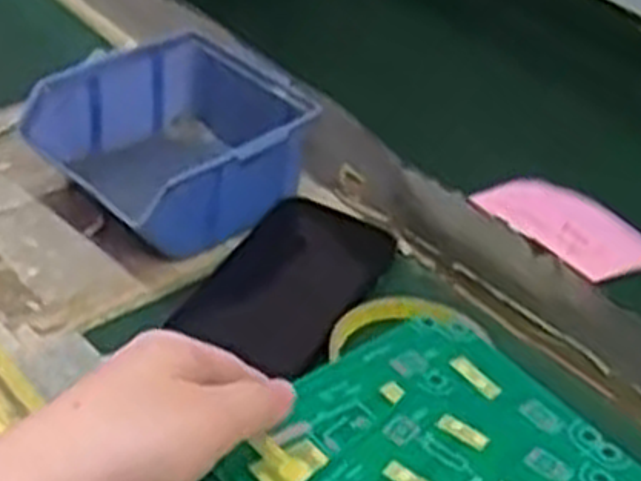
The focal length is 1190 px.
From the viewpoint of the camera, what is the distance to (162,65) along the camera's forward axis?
2.351 ft

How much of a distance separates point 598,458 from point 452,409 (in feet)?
0.189

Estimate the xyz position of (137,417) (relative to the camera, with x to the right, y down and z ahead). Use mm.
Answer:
(-59, 57, 380)

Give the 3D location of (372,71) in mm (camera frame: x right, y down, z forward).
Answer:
(108, -349, 2453)

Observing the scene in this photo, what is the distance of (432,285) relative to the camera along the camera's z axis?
0.664 meters

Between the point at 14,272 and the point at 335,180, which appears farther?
the point at 335,180

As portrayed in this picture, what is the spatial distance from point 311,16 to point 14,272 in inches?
74.35

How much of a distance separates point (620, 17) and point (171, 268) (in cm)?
176.6

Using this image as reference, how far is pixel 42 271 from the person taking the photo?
636 mm

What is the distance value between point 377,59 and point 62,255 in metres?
1.858

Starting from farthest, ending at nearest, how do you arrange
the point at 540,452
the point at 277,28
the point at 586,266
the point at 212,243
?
the point at 277,28
the point at 212,243
the point at 586,266
the point at 540,452

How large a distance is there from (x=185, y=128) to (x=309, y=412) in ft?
1.066

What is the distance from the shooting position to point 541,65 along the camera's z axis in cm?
235.3

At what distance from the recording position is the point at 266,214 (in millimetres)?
688

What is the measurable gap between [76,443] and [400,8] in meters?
2.128

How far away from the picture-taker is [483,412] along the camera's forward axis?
18.87 inches

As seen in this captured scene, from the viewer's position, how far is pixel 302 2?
8.027 feet

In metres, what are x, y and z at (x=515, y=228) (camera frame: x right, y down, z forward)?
(0.099, -0.006, 0.615)

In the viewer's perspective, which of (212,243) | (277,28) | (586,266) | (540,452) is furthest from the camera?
(277,28)

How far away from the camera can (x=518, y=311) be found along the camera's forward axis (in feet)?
2.050

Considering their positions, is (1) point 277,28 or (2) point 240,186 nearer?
(2) point 240,186

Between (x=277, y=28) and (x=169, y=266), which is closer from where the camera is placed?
(x=169, y=266)

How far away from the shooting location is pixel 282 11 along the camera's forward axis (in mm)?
2463
